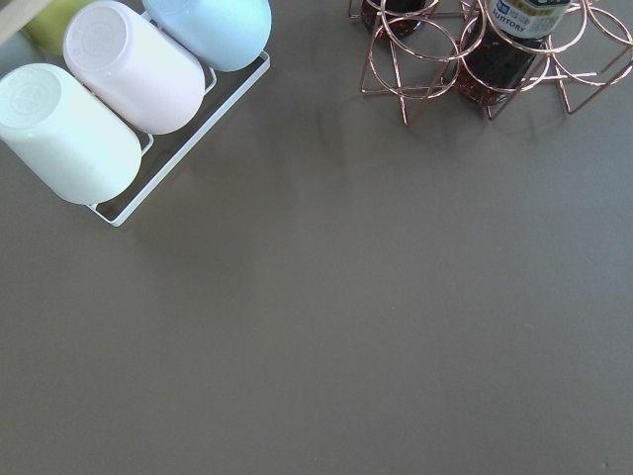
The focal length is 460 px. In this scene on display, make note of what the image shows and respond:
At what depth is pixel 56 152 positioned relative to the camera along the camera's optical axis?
0.301 m

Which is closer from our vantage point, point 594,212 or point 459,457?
point 459,457

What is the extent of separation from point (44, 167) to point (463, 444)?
1.312 ft

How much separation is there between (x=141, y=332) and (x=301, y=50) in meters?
0.323

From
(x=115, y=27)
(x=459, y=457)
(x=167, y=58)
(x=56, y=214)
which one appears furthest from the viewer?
(x=56, y=214)

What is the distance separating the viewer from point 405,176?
0.459 meters

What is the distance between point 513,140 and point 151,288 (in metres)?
0.387

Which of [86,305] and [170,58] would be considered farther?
[86,305]

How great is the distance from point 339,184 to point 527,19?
20.8 cm

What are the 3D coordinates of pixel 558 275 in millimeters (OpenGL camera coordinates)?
(234, -34, -445)

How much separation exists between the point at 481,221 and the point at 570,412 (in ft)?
0.629

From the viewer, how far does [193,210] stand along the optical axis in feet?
1.439

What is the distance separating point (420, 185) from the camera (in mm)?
458

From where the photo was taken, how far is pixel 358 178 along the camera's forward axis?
0.456m

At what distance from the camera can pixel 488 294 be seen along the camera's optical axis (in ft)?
1.435

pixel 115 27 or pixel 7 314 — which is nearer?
pixel 115 27

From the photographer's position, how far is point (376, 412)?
407 mm

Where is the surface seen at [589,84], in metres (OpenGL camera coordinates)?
(0.279, 0.159, -0.468)

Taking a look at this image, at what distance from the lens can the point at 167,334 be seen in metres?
0.411

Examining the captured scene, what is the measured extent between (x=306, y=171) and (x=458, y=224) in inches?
6.22

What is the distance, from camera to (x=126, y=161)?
1.134 ft

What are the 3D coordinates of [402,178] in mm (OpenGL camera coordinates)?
(85, 61, -458)

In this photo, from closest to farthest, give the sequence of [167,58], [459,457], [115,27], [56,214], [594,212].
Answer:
[115,27] → [167,58] → [459,457] → [56,214] → [594,212]
